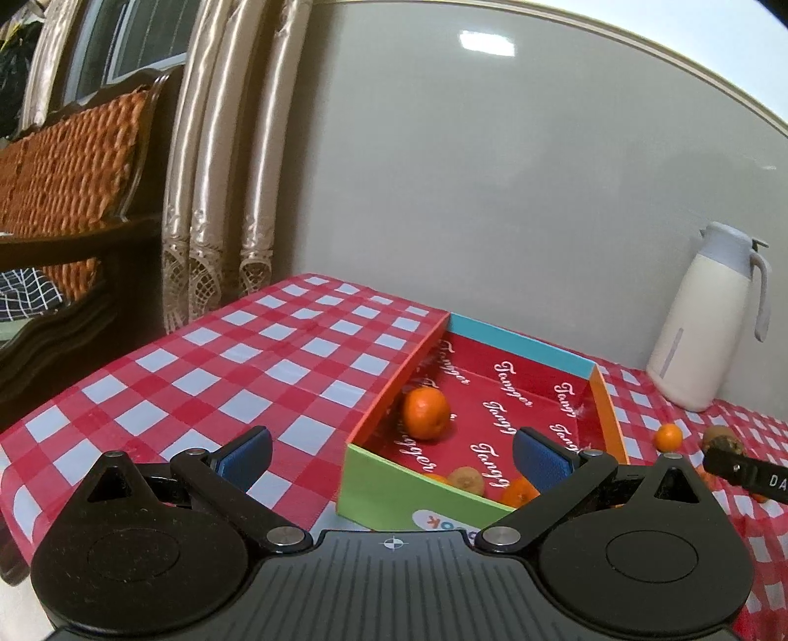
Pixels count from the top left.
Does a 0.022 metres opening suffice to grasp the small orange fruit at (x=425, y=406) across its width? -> No.
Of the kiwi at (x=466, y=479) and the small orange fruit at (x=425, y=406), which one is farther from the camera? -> The small orange fruit.
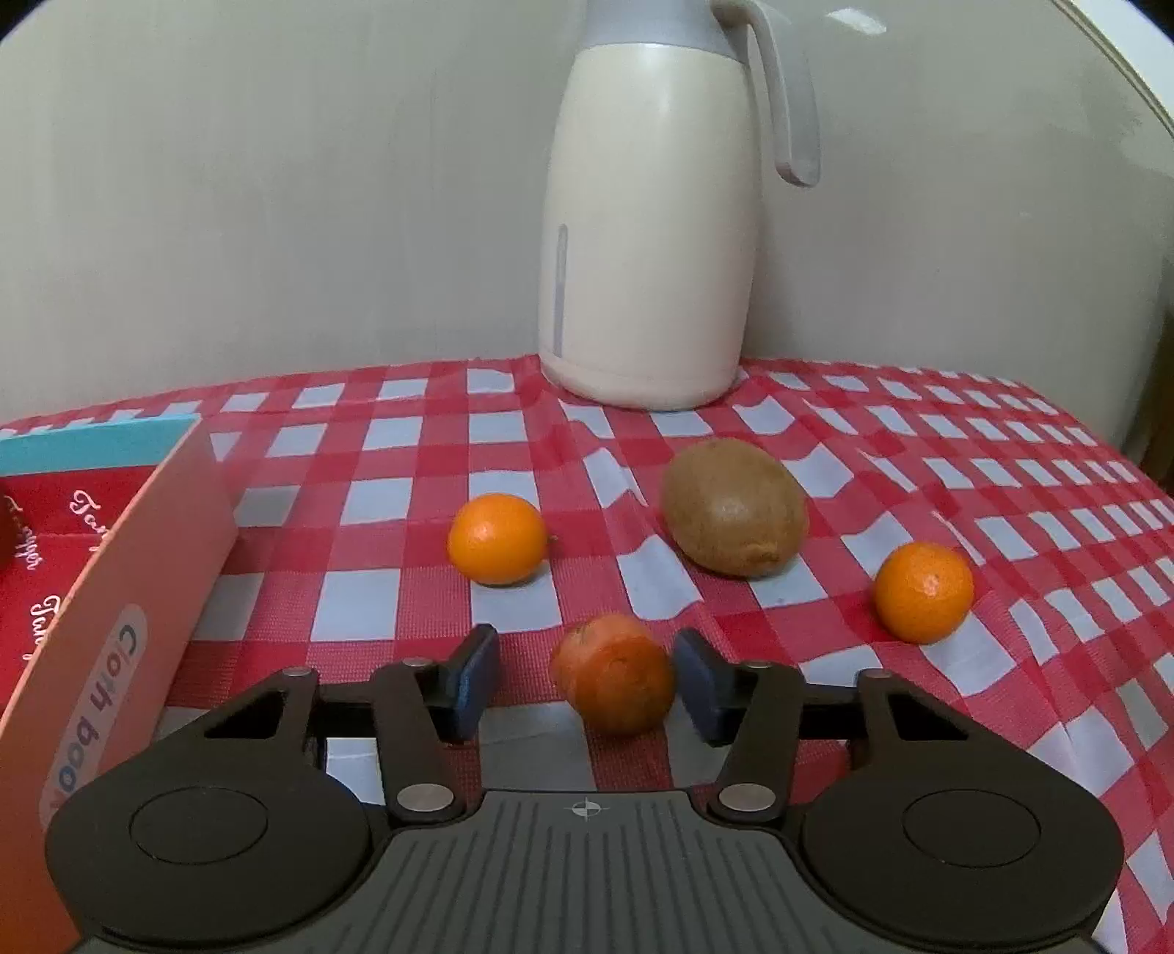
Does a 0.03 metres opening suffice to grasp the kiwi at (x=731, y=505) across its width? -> No.
